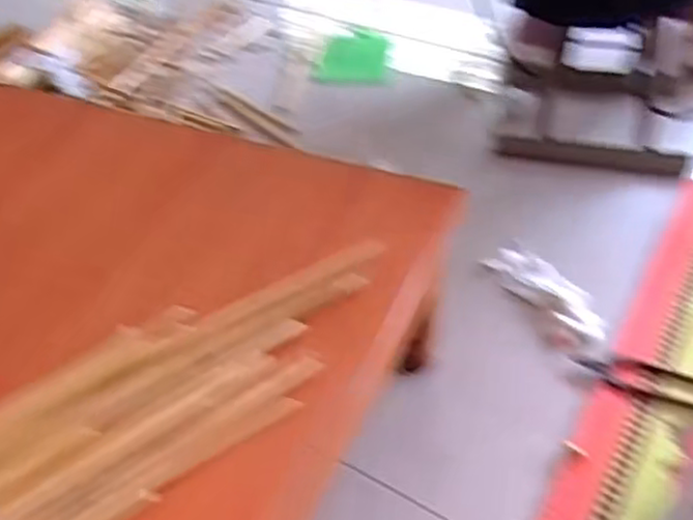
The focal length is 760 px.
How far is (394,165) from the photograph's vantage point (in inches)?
46.91

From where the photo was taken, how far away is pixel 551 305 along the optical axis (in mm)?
886

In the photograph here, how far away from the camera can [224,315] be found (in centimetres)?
58.5

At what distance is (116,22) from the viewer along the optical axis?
1473 mm

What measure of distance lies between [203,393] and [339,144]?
74.4cm

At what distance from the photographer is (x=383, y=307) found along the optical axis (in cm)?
60.2

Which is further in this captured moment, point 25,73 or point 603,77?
point 25,73

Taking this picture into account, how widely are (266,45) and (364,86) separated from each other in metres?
0.279

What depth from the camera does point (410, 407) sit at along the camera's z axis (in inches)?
32.47

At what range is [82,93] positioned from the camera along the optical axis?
4.206 feet

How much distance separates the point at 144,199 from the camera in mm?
733

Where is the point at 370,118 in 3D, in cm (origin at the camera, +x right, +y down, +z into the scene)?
(3.9, -23.0, 124.2)

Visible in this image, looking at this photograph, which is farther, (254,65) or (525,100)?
(254,65)

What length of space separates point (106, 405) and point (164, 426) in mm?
42

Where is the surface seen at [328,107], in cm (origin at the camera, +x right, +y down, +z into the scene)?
(-2.9, -25.1, 125.6)

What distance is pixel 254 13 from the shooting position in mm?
1535

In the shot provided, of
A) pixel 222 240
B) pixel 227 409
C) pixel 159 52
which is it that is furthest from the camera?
pixel 159 52

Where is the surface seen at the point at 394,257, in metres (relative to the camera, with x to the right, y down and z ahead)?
(0.040, -0.002, 0.634)

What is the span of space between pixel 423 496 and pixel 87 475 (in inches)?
14.26

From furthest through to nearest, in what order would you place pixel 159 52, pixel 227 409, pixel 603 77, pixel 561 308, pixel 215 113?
pixel 159 52 > pixel 215 113 > pixel 603 77 > pixel 561 308 > pixel 227 409

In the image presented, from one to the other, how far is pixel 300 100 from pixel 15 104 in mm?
536

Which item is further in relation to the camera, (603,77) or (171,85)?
(171,85)

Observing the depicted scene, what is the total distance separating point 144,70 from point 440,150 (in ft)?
1.886
